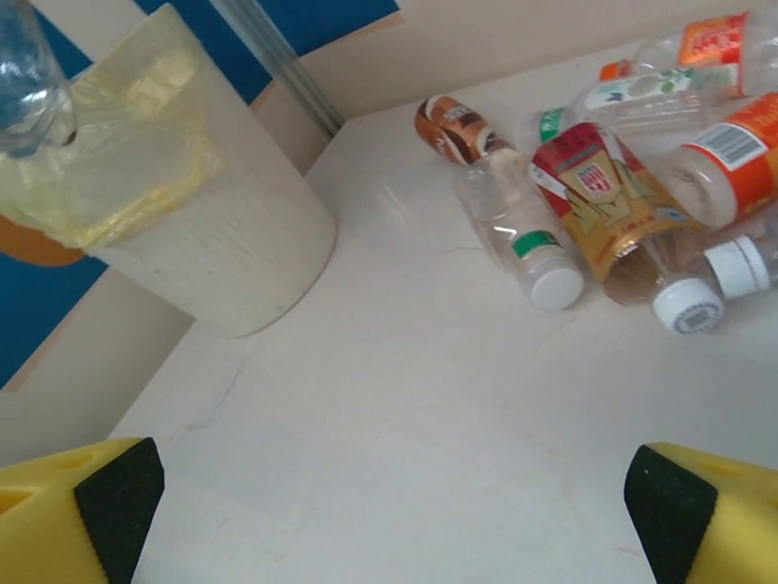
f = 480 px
> Left or right of the claw is the bin at (232, 243)?
The answer is left.
> Compute the distance along the gripper's forward axis from the finger tips to the bin at (232, 243).
The bin at (232, 243) is 395 millimetres ahead.
